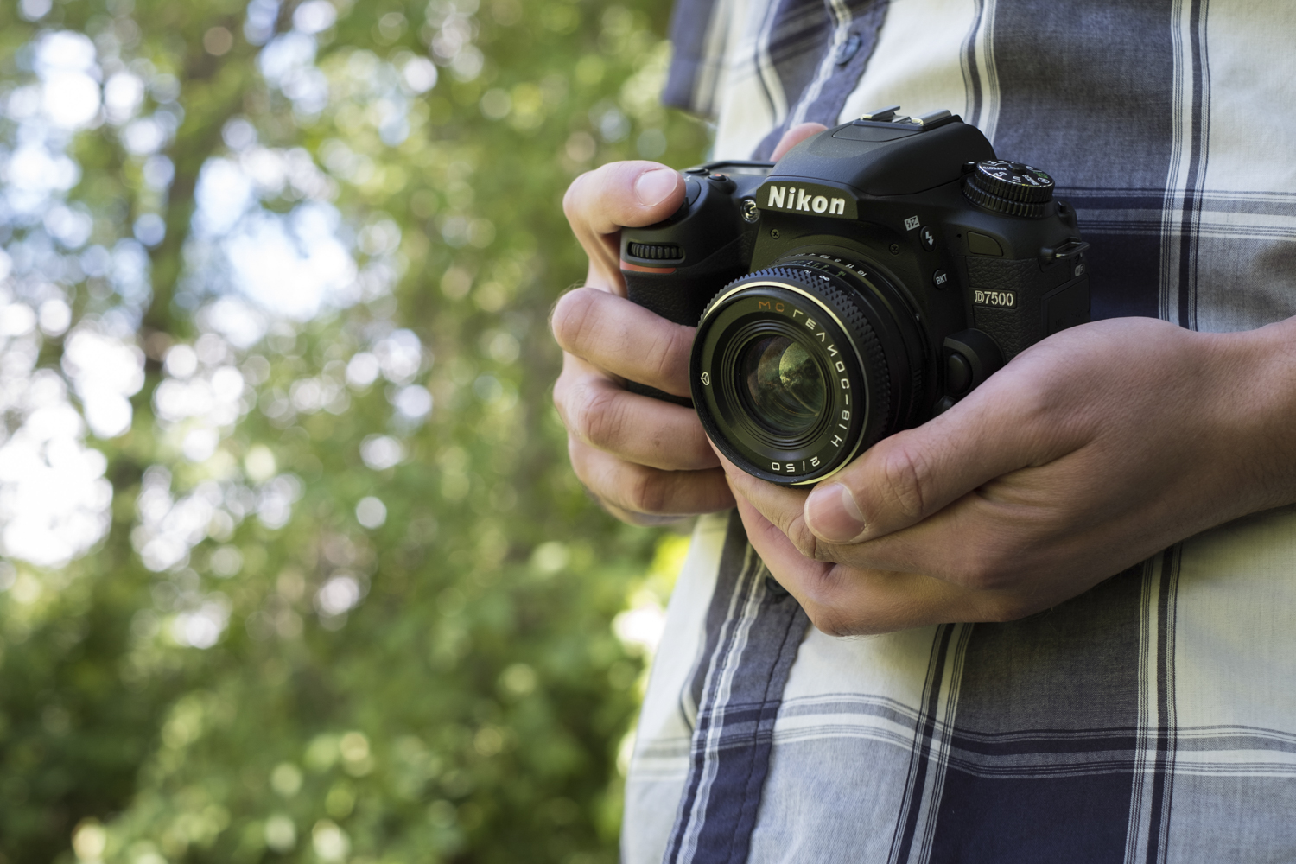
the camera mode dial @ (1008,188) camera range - 14.1 inches.
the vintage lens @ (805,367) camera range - 14.8 inches.
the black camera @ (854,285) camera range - 14.7 inches.
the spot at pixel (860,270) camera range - 14.9 inches.
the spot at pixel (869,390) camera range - 13.9 inches.
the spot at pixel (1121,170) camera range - 14.6 inches.
